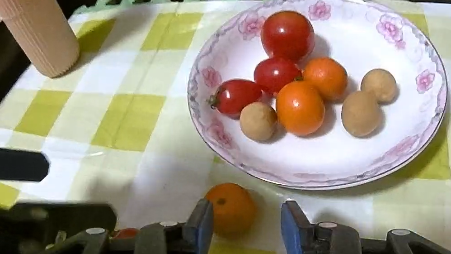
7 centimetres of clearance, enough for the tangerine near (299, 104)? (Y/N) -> Y.
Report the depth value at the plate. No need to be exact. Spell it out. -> Twenty-six centimetres.
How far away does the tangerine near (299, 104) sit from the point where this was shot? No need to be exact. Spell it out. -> Twenty-one centimetres.
